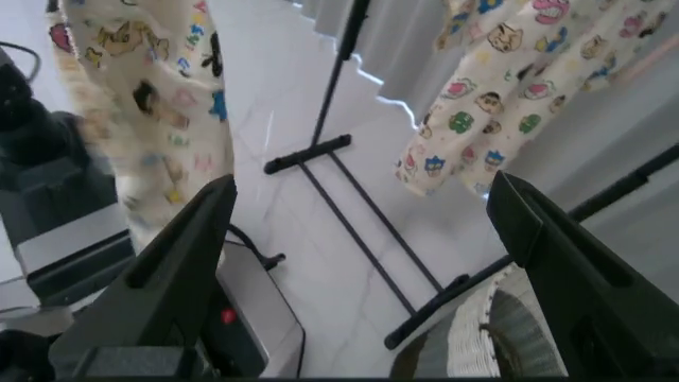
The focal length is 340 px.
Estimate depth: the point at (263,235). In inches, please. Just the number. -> 42.6
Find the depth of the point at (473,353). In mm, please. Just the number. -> 633
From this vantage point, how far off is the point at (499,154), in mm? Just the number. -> 805
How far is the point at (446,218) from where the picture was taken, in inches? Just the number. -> 52.3
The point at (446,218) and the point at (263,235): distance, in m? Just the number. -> 0.702
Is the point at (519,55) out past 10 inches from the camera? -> Yes.
